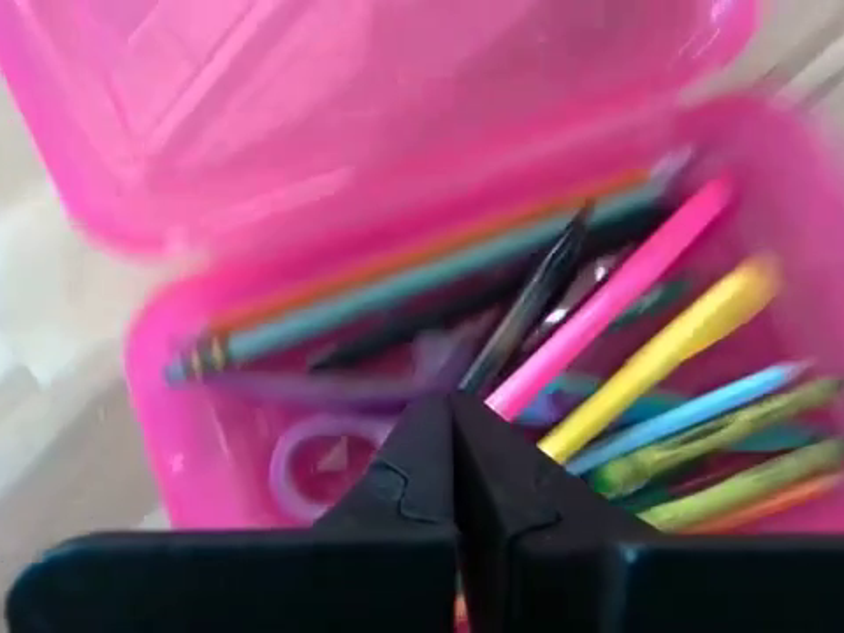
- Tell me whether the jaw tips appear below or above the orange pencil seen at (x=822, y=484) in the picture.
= above
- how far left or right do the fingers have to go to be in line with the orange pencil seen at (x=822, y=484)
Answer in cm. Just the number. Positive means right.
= 12.7
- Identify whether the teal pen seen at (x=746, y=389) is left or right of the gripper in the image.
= right
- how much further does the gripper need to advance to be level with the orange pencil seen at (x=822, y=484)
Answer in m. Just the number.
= 0.059
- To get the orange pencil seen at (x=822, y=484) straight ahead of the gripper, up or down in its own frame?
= down
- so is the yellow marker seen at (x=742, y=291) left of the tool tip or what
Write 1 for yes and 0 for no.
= 0
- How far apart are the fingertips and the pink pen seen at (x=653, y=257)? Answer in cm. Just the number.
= 10.6
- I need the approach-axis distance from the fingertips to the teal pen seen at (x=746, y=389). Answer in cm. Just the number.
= 6.6
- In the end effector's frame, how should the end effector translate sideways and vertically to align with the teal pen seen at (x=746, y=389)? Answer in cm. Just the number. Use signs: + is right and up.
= [10.0, -2.7]
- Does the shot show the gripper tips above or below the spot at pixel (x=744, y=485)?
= above
